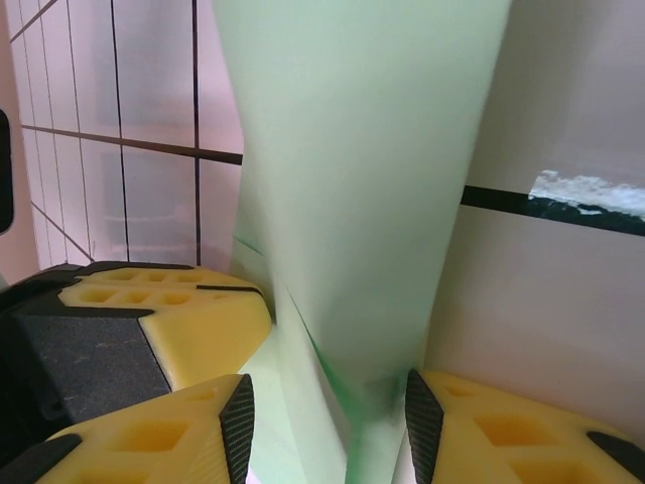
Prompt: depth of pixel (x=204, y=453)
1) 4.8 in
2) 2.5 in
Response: 2

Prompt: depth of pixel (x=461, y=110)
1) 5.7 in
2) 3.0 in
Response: 2

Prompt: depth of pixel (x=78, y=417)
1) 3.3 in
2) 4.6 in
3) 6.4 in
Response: 2

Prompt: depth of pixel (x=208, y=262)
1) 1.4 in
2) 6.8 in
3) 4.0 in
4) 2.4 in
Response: 2

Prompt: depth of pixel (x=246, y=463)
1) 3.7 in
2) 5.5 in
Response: 1

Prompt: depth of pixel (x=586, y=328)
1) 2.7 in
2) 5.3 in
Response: 1

